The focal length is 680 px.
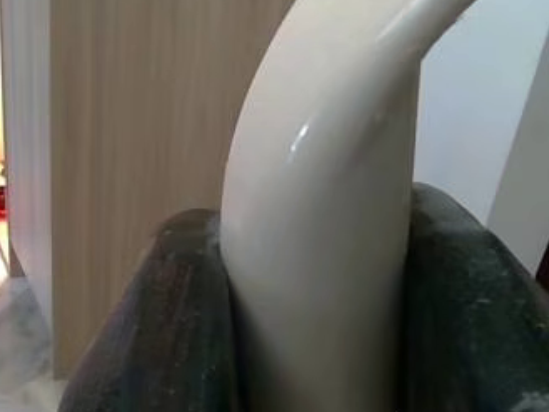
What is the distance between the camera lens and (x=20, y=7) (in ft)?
3.74

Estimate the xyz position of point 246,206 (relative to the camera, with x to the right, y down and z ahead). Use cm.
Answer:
(-0.3, 0.0, 7.1)

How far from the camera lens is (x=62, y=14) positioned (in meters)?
0.98

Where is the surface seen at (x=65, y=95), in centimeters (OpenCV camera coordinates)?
(-32.1, -16.9, 103.1)

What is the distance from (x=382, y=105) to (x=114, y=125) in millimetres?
1062

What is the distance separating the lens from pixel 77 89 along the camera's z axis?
1.03m

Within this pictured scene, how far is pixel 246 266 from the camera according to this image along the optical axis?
72mm

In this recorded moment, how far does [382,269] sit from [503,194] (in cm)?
90.7

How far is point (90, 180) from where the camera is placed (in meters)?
1.11

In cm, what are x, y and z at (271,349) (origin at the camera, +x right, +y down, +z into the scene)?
(0.0, 1.6, 7.3)

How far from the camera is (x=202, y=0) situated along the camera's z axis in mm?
1060

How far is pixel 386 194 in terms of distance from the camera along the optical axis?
6.8cm

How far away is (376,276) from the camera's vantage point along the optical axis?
0.07 meters

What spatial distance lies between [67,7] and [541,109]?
0.67m

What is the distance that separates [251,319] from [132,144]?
1.07 metres

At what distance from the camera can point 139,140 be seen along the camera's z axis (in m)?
1.12
